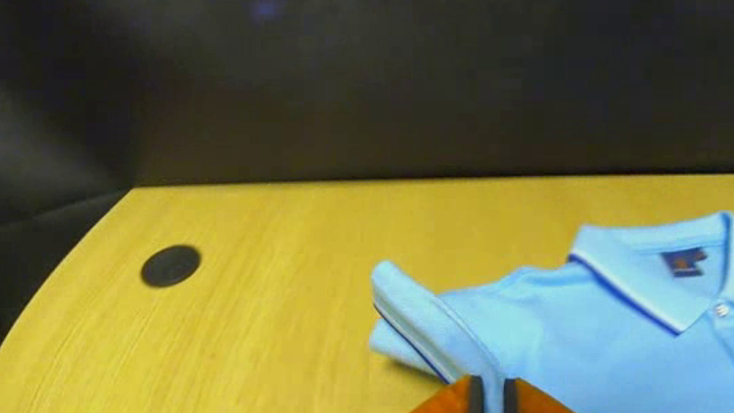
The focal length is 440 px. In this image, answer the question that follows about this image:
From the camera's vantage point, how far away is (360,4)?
11.73 inches

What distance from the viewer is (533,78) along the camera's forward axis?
0.318 meters

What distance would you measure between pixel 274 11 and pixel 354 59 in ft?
0.262

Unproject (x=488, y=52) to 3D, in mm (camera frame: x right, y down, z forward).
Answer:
(88, -137, 310)

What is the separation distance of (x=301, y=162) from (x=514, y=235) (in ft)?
0.658

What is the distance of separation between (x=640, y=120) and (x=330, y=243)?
0.963ft

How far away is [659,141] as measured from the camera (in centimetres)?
33.4

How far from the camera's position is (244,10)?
1.007ft

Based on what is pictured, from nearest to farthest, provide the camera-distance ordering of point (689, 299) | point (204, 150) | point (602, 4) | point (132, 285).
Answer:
point (689, 299)
point (602, 4)
point (132, 285)
point (204, 150)

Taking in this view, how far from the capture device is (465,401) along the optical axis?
117 millimetres

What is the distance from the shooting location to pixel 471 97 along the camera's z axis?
0.336 meters

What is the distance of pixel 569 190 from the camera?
347 mm

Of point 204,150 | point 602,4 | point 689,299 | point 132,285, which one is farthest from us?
point 204,150

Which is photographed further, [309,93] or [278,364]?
[309,93]

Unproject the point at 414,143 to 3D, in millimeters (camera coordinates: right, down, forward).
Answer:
(39, -61, 368)

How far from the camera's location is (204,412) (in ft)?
0.687

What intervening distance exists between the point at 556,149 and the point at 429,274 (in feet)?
0.587

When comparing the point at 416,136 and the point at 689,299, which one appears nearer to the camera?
the point at 689,299

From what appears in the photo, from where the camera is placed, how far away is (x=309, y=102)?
0.354 metres

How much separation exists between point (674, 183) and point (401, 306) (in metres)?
0.327

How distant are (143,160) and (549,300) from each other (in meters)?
0.395

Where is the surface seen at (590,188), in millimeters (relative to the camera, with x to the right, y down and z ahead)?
(194, -18, 345)

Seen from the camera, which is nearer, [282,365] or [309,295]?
[282,365]
